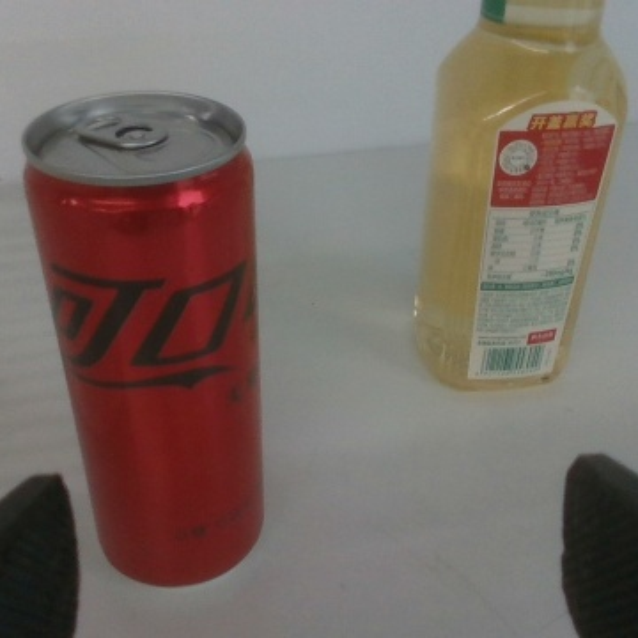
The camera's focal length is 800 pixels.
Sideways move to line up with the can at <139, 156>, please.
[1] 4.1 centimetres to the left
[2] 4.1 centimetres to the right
[1] 4.1 centimetres to the left
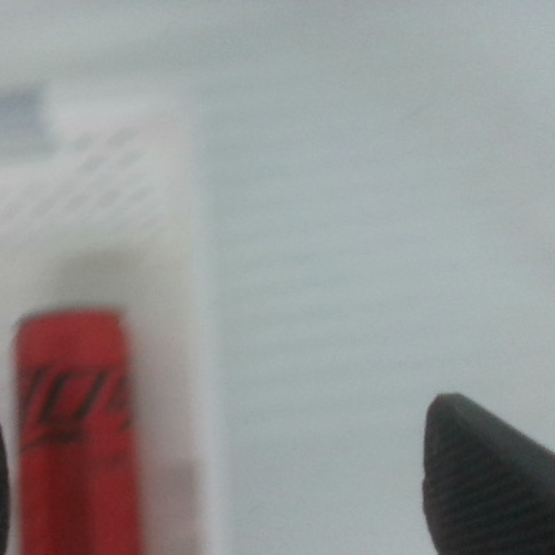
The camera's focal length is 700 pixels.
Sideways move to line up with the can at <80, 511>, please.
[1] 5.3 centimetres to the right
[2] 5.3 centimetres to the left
[2] 5.3 centimetres to the left
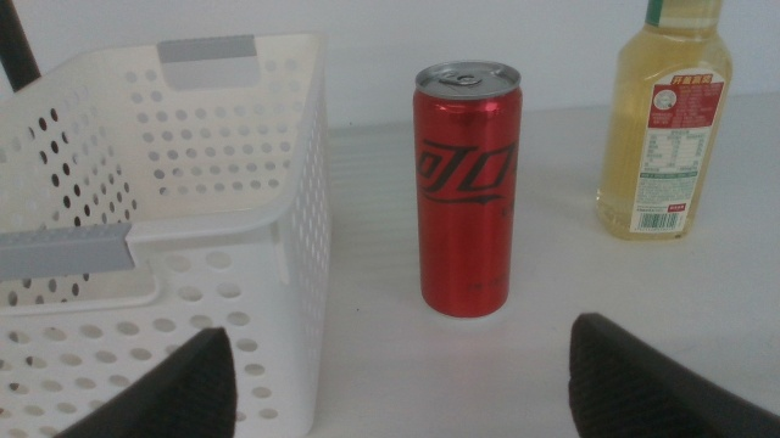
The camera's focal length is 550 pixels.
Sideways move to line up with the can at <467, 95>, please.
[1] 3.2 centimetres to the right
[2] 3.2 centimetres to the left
[1] 3.2 centimetres to the right
